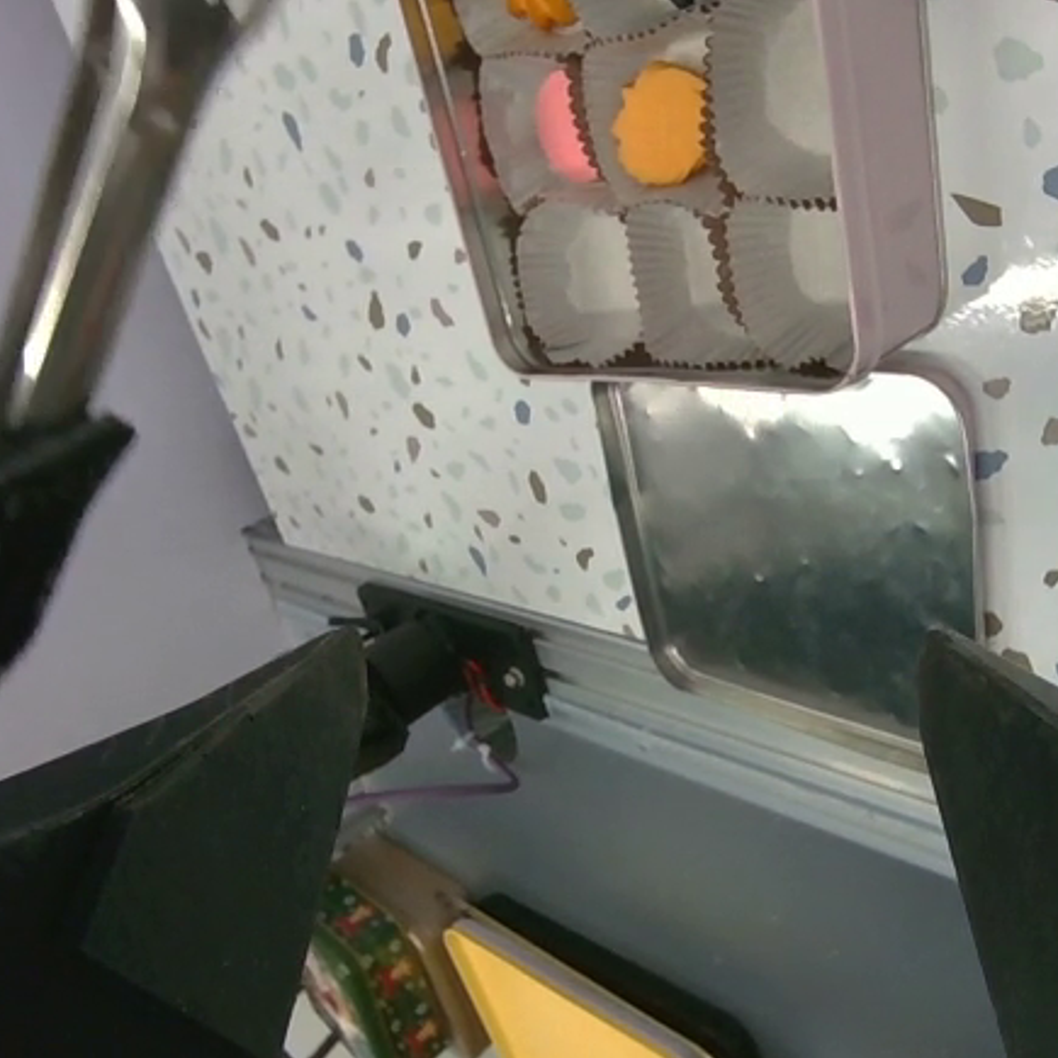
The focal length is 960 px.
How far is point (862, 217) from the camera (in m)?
0.282
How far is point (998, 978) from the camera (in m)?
0.113
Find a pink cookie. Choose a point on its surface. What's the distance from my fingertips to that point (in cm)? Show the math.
Where the fingertips would meet: pixel (637, 648), depth ≈ 14.9 cm
Pink cookie: pixel (548, 103), depth ≈ 38.7 cm
Forward = object depth - fingertip depth = 38.7 - 14.9 = 23.8 cm
Right of the fingertips ≈ -3.8 cm
Down from the fingertips ≈ -19.3 cm
Straight-line distance = sqrt(forward^2 + right^2 + down^2) = sqrt(23.8^2 + (-3.8)^2 + (-19.3)^2) = 30.9 cm
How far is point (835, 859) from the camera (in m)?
0.507
